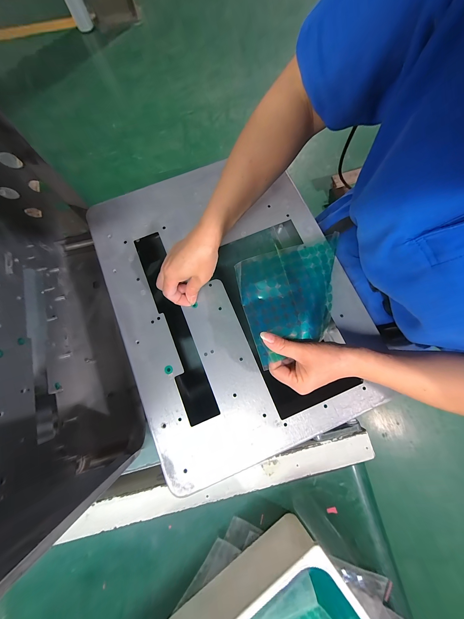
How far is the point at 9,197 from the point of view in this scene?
366mm

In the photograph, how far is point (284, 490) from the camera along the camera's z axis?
15.35 inches

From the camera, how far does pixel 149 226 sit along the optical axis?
364 mm

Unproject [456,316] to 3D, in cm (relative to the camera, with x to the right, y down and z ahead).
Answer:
(20.4, 0.7, 20.3)

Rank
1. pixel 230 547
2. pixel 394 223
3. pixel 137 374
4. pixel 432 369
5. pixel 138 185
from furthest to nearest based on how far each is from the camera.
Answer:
pixel 138 185
pixel 230 547
pixel 137 374
pixel 432 369
pixel 394 223

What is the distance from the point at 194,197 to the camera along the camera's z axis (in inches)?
15.07

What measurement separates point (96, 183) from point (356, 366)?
1.75m

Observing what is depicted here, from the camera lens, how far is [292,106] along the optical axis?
24.2cm

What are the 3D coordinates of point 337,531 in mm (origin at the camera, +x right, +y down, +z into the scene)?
(177, 370, 374)

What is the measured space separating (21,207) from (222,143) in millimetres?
1453

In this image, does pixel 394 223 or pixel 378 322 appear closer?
pixel 394 223

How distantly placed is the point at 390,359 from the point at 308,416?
0.411 feet

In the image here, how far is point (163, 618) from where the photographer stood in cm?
35.8

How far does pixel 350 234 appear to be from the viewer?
33.9 cm

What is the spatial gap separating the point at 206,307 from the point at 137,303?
105 mm

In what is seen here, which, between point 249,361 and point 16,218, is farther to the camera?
point 16,218

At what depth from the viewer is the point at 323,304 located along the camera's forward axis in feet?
0.96

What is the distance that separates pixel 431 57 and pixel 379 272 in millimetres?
171

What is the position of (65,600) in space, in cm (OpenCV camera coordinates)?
(-27.2, 47.4, 36.4)

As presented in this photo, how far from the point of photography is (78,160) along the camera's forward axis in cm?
150.3

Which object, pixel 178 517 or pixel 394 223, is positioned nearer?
pixel 394 223

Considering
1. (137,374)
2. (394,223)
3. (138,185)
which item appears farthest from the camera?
(138,185)

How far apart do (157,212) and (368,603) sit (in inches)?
28.19
